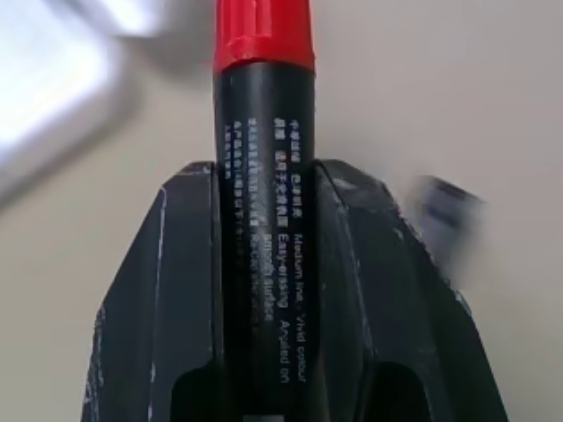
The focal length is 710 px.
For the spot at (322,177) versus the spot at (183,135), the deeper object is the spot at (183,135).
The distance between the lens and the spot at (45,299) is 18.4 cm.
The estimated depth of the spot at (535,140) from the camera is 22.0 cm.
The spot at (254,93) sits 11.9 cm from the camera.
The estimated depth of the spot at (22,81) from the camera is 19.9 cm.
